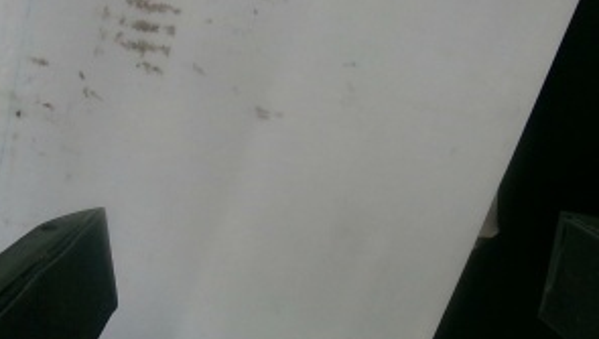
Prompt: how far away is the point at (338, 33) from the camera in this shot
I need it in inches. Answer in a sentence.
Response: Its depth is about 10.3 in.

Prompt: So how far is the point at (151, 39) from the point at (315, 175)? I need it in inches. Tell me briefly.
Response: Just about 4.9 in.

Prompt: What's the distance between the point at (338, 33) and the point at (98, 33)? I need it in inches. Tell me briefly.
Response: About 5.3 in, straight-line.

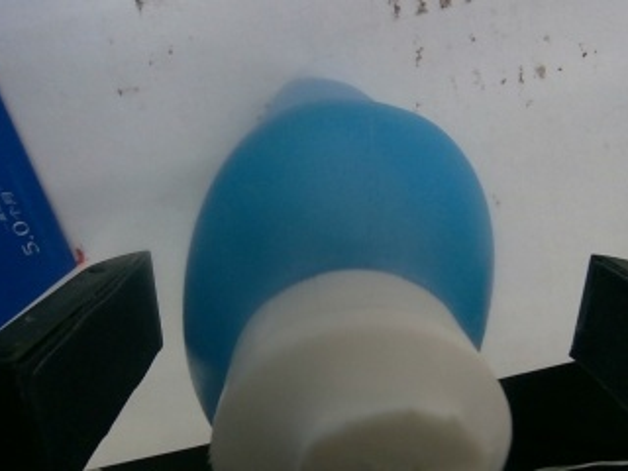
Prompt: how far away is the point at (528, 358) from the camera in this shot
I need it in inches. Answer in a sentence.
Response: Its depth is about 10.6 in.

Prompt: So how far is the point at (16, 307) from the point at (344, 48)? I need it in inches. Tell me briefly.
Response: Just about 7.4 in.

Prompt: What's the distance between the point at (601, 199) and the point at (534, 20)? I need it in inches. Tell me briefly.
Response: About 4.1 in, straight-line.

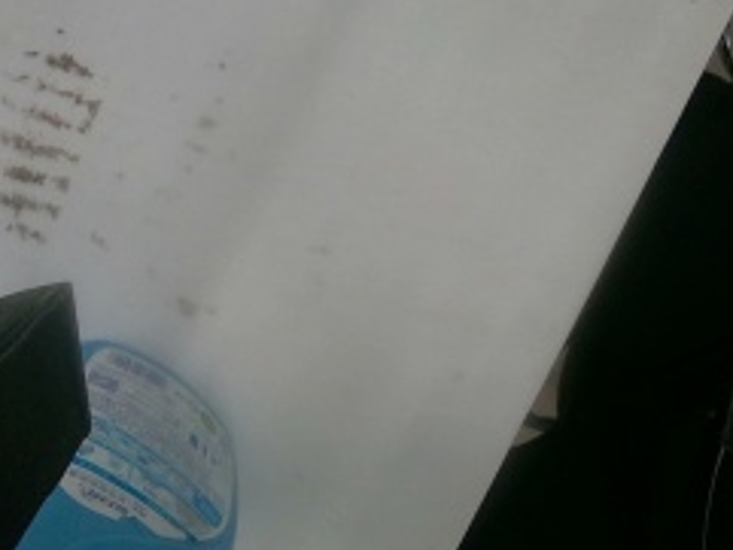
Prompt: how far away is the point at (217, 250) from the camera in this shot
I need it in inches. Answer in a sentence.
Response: Its depth is about 10.5 in.

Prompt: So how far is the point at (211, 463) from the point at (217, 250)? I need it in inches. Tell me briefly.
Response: Just about 3.3 in.

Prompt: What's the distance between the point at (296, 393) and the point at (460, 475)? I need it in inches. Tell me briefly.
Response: About 3.5 in, straight-line.

